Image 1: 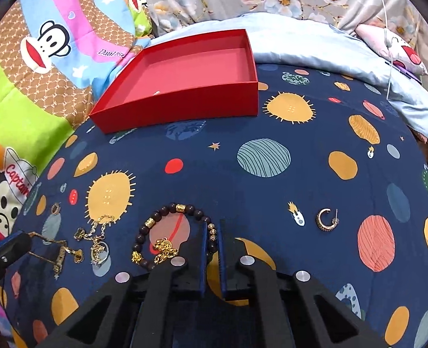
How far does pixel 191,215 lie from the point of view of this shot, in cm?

13.8

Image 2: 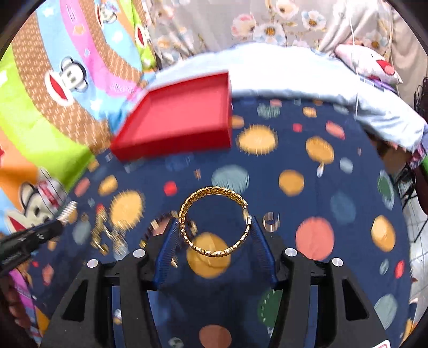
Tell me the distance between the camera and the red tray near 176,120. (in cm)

34.9

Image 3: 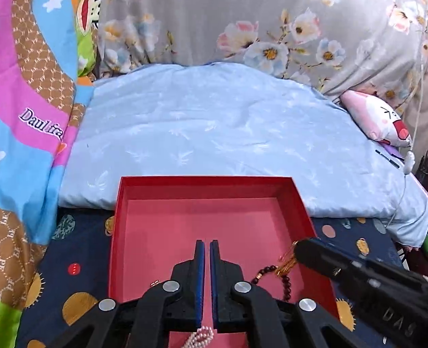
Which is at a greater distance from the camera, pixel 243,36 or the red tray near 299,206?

pixel 243,36

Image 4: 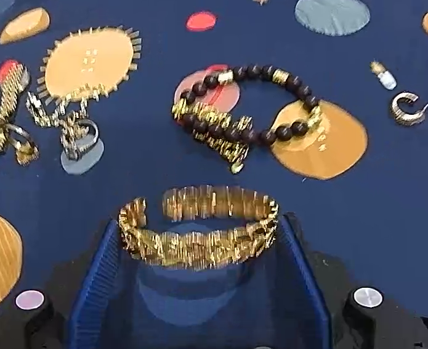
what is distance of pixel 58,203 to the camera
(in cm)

17.4

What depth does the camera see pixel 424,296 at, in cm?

13.1

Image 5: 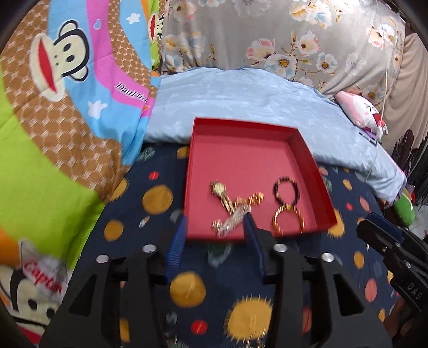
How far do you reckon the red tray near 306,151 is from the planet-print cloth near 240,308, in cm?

31.2

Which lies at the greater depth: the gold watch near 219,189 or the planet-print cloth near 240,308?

gold watch

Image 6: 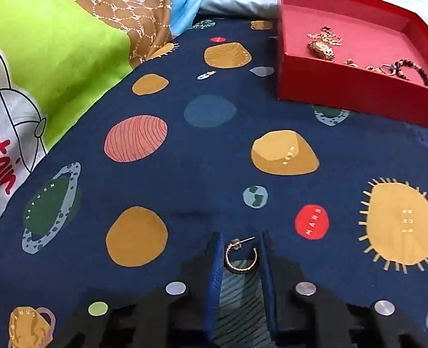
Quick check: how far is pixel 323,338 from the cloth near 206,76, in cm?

23.7

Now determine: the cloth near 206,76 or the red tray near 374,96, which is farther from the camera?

cloth

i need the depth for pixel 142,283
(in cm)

11.6

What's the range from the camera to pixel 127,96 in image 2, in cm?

50.9

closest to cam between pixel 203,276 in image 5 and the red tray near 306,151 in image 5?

pixel 203,276 in image 5

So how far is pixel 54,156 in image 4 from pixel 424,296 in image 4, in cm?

18.7

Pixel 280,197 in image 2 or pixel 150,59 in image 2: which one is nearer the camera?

pixel 280,197 in image 2

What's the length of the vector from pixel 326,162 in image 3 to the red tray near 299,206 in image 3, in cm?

25.9

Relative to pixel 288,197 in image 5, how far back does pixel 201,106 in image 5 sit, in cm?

19.3

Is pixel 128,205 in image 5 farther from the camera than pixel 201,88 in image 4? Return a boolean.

true

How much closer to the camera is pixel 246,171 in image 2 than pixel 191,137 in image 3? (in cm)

20.4

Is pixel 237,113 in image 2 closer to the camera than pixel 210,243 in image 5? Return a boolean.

false

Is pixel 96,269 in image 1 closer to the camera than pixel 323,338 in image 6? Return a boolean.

false

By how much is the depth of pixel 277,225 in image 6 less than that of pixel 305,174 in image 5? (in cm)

17.3

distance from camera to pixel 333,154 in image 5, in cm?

38.3

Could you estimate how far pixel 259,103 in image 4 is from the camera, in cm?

19.3

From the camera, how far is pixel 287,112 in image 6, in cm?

19.8

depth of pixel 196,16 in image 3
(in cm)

71.5

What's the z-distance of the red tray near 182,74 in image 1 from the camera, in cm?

29.3

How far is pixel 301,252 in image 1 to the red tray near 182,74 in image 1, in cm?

32.6

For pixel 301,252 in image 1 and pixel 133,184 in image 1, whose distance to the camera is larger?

pixel 133,184 in image 1

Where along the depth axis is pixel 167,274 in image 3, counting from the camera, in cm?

21.7

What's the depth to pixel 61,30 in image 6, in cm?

17.0

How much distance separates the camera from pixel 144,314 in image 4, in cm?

14.3

